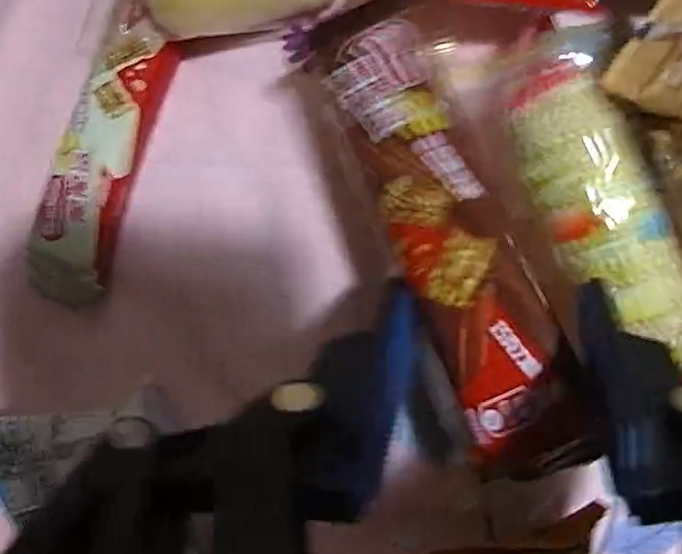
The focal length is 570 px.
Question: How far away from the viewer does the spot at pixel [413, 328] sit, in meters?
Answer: ~0.121 meters

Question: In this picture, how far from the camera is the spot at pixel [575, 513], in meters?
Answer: ~0.126 meters

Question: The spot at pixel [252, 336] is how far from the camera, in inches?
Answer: ~6.1 inches

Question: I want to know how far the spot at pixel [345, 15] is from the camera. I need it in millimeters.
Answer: ~134 millimeters

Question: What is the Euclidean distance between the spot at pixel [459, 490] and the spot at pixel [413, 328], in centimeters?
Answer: ~5.2 centimeters

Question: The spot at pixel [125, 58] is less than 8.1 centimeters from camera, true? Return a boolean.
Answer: false

